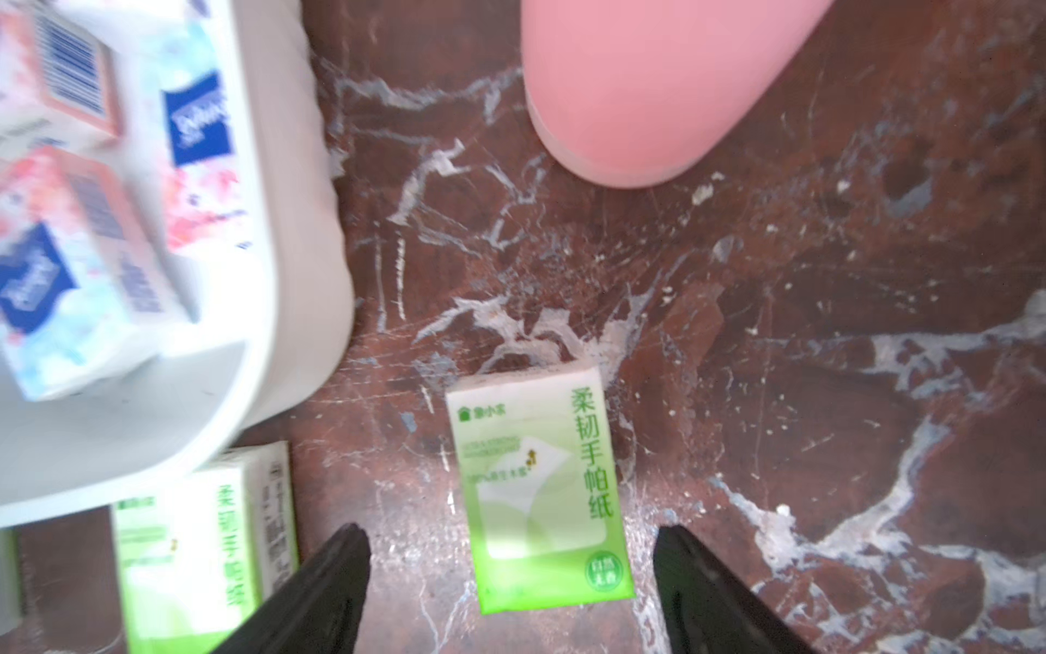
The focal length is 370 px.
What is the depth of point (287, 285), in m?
0.10
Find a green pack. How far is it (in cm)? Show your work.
Location: (531, 428)
Endpoints: (464, 500), (616, 477)
Span in the image = sqrt((616 - 464)^2 + (500 - 477)^2) = 154 px
Actual span ≈ 5.1 cm
Distance = focal length * actual span / span in the image = 370 * 5.1 / 154 = 12.3 cm
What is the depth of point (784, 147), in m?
0.14
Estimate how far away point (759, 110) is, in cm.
14.5
